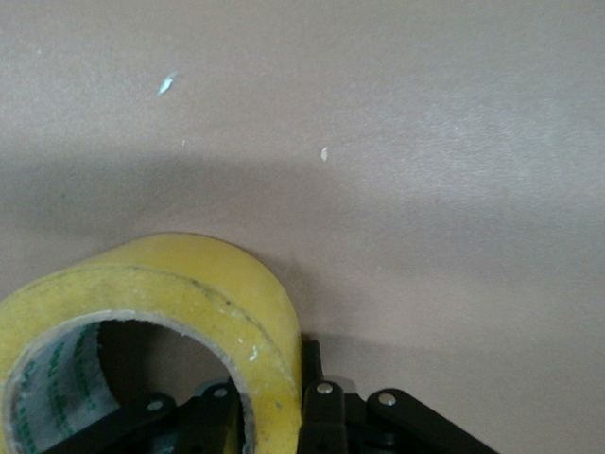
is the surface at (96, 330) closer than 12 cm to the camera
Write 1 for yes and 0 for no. 0
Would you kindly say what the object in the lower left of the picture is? A roll of tape
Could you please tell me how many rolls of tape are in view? There is one roll of tape.
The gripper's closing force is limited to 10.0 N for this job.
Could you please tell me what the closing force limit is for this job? 10.0 N
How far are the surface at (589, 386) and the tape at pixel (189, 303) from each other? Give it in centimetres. around 16.9 cm
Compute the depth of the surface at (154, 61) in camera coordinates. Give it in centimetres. around 13.5 cm
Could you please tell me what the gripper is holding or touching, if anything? A roll of yellow tape
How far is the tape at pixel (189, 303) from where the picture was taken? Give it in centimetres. around 10.3 cm
